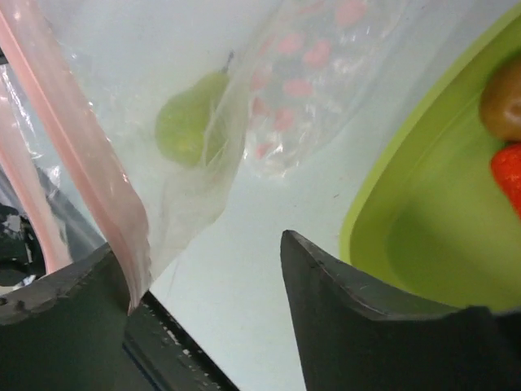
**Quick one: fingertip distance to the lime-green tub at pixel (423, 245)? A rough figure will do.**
247 millimeters

